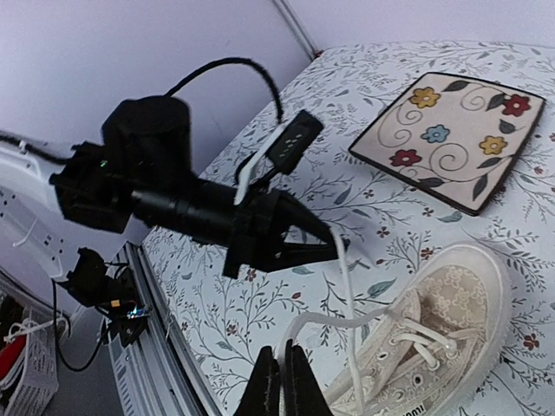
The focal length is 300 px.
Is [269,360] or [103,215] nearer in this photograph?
[269,360]

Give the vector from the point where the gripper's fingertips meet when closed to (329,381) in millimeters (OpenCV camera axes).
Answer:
(45, 111, 147)

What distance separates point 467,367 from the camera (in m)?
0.149

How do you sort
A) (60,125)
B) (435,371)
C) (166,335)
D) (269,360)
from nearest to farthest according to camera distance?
1. (269,360)
2. (435,371)
3. (166,335)
4. (60,125)

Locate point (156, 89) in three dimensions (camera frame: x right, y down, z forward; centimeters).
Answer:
(-28.3, -27.0, 60.9)

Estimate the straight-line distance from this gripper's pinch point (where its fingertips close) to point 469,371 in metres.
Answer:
0.146

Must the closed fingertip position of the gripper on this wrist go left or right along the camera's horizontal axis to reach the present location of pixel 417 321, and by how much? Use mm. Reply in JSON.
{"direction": "right", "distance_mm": 100}

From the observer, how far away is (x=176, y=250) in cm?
52.5

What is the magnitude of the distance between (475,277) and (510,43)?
1.538ft

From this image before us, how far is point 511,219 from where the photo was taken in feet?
0.746

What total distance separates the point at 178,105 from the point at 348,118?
336 millimetres

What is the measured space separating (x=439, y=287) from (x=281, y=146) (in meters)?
0.166

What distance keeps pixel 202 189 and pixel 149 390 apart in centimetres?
31.8

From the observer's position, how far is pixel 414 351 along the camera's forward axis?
0.174 metres

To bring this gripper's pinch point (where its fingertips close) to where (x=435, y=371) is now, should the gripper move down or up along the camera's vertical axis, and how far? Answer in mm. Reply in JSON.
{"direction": "down", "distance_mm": 58}

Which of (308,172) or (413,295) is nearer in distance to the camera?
(413,295)

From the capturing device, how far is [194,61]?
2.086 ft

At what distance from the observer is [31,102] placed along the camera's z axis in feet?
1.478

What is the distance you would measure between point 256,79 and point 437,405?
0.777 meters

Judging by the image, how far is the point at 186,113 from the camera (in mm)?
211

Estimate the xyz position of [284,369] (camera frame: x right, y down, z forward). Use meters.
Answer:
(0.002, 0.050, 0.082)

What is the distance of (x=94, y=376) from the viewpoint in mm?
426

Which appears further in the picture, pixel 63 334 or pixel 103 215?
pixel 63 334

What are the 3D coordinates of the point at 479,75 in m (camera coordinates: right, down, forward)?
(0.315, -0.206, 0.361)

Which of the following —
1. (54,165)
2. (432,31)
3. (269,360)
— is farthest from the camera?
(432,31)

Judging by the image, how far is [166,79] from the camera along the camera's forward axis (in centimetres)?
61.4

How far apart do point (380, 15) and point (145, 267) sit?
740mm
